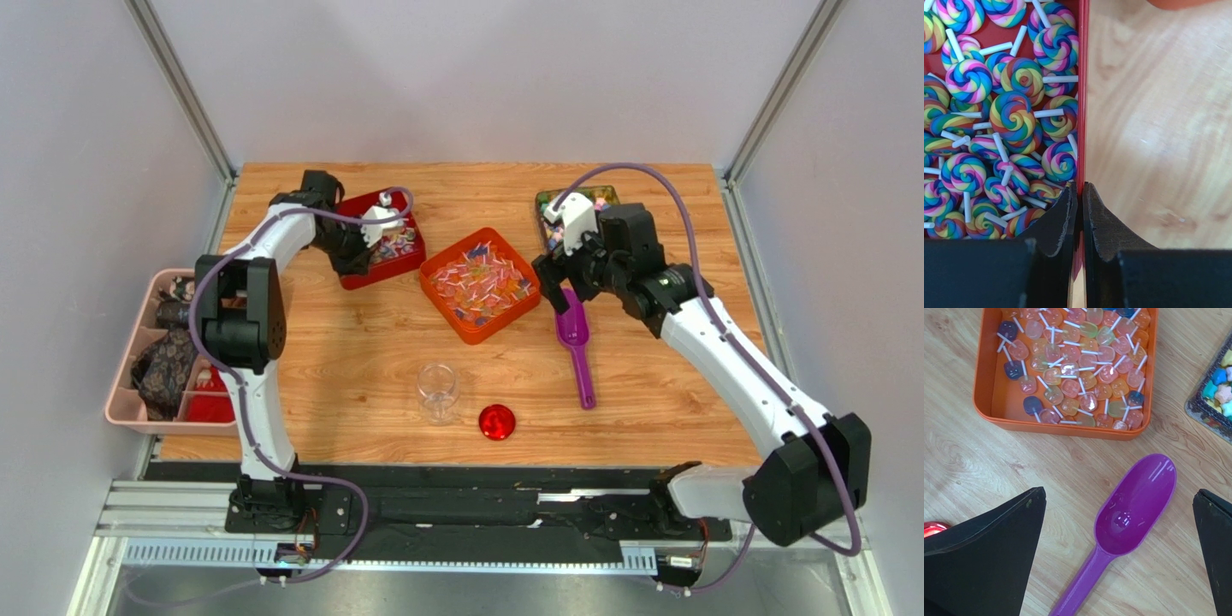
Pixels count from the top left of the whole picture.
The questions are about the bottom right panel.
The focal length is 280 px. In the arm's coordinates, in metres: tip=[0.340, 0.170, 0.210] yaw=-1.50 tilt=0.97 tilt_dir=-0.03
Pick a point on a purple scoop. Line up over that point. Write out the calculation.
Purple scoop: pixel (1115, 529)
Spot straight below the gripper: (1098, 488)
Error right in the picture ≈ 0.020 m
Error up in the picture ≈ -0.048 m
Picture right, in the arm's axes = (cos(yaw), sin(yaw)) = (cos(-1.50), sin(-1.50)) = (0.071, -0.997)
Picture up, in the arm's axes = (-sin(yaw), cos(yaw)) = (0.997, 0.071)
Move = error right × picture right + error up × picture up = 0.020 × (0.071, -0.997) + (-0.048) × (0.997, 0.071) = (-0.046, -0.023) m
New position = tip + move = (0.340, 0.170) + (-0.046, -0.023) = (0.294, 0.147) m
Length of the move = √((-0.046)² + (-0.023)²) = 0.051 m
Already lined up (within 0.02 m)? 0.051 ≥ 0.02, so no
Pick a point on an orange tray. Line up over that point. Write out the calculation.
Orange tray: pixel (1060, 429)
Spot straight below the gripper: (1098, 488)
Error right in the picture ≈ -0.044 m
Error up in the picture ≈ 0.064 m
Picture right, in the arm's axes = (cos(yaw), sin(yaw)) = (cos(-1.50), sin(-1.50)) = (0.071, -0.997)
Picture up, in the arm's axes = (-sin(yaw), cos(yaw)) = (0.997, 0.071)
Move = error right × picture right + error up × picture up = -0.044 × (0.071, -0.997) + 0.064 × (0.997, 0.071) = (0.061, 0.048) m
New position = tip + move = (0.340, 0.170) + (0.061, 0.048) = (0.401, 0.218) m
Length of the move = √(0.061² + 0.048²) = 0.078 m
Already lined up (within 0.02 m)? 0.078 ≥ 0.02, so no
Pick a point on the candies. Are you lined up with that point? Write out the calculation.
Candies: pixel (1073, 366)
Spot straight below the gripper: (1098, 488)
Error right in the picture ≈ -0.031 m
Error up in the picture ≈ 0.148 m
Picture right, in the arm's axes = (cos(yaw), sin(yaw)) = (cos(-1.50), sin(-1.50)) = (0.071, -0.997)
Picture up, in the arm's axes = (-sin(yaw), cos(yaw)) = (0.997, 0.071)
Move = error right × picture right + error up × picture up = -0.031 × (0.071, -0.997) + 0.148 × (0.997, 0.071) = (0.145, 0.041) m
New position = tip + move = (0.340, 0.170) + (0.145, 0.041) = (0.485, 0.211) m
Length of the move = √(0.145² + 0.041²) = 0.151 m
Lined up (within 0.02 m)? 0.151 ≥ 0.02, so no
